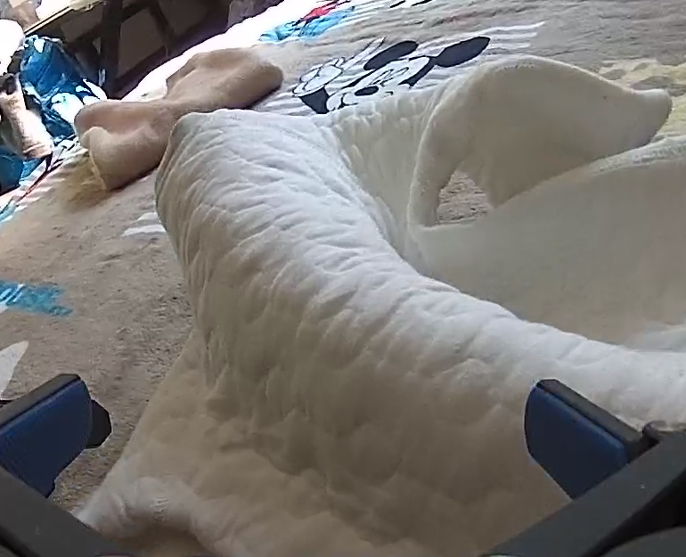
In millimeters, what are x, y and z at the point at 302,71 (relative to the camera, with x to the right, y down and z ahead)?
(-48, -248, 771)

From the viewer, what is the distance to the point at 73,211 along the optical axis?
2.279ft

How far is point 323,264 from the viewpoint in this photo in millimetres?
241

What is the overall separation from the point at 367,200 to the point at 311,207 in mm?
60

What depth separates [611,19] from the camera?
21.75 inches

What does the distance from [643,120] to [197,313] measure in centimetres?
23.2

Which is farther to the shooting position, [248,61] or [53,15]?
[53,15]

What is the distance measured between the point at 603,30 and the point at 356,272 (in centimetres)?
43.6

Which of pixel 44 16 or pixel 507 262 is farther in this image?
pixel 44 16

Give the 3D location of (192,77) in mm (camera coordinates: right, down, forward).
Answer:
(-197, -264, 832)

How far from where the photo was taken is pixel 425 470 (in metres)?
0.194

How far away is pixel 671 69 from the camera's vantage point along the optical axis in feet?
1.438

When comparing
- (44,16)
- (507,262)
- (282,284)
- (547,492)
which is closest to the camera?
(547,492)

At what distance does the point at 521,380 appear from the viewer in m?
0.185

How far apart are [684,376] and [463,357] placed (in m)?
0.068

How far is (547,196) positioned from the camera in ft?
0.924

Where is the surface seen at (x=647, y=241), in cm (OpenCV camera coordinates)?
(13.0, -1.4, 26.3)

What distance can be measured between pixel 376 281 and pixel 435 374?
45 mm

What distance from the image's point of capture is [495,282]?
0.288 metres

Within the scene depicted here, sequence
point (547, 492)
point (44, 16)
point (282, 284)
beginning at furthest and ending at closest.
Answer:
point (44, 16)
point (282, 284)
point (547, 492)

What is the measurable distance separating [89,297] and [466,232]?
33.2cm

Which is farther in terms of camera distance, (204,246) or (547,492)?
(204,246)

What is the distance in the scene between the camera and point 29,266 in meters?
0.610
